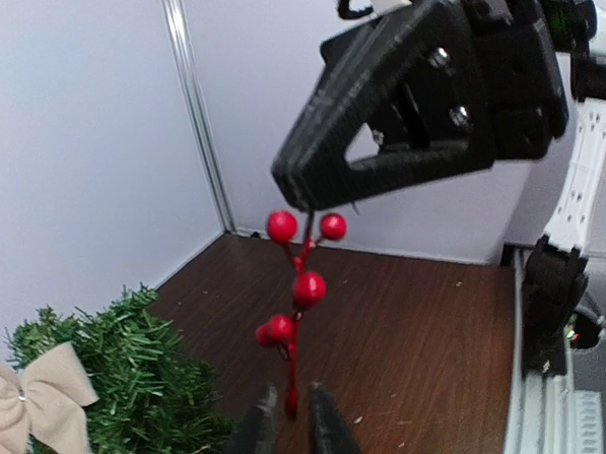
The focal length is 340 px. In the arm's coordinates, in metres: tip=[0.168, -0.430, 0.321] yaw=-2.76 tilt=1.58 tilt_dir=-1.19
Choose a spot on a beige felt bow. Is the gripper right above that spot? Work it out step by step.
Beige felt bow: pixel (39, 402)
Going straight down, the gripper lands: below the image
Gap right in the image ≈ -0.167 m
Gap up in the image ≈ 0.027 m
Image right, in the arm's axes = (cos(yaw), sin(yaw)) = (cos(-2.76), sin(-2.76)) = (-0.928, -0.372)
Image up, in the arm's axes = (-sin(yaw), cos(yaw)) = (0.372, -0.928)
Move = gap right × image right + gap up × image up = -0.167 × (-0.928, -0.372) + 0.027 × (0.372, -0.928) = (0.165, 0.037) m
New position = tip + move = (0.168, -0.430) + (0.165, 0.037) = (0.333, -0.393) m
Length of the move = √(0.165² + 0.037²) = 0.169 m
Lined up (within 0.02 m)? 0.169 ≥ 0.02, so no
